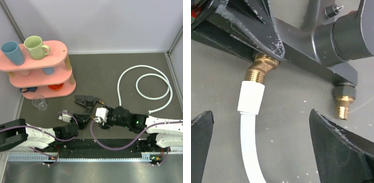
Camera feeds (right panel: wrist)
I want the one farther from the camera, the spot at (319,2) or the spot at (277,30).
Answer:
The spot at (319,2).
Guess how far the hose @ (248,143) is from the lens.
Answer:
17.6 cm.
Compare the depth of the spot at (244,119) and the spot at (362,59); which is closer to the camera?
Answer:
The spot at (244,119).
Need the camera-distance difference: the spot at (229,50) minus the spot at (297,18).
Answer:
-10.7 cm.
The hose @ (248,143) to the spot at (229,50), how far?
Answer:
9.1 cm.
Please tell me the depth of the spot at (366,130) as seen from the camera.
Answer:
32.1 cm.
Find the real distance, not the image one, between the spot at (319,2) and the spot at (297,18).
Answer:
5.1 cm.
